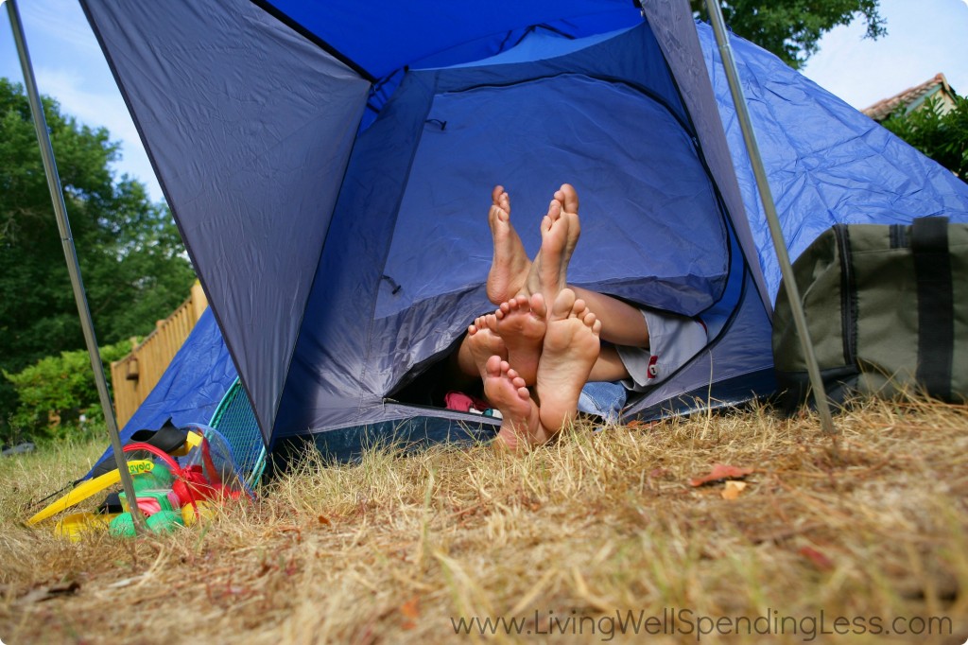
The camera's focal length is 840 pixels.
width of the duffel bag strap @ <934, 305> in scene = 0.05 metres
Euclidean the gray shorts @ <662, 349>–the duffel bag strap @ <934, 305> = 0.48 metres
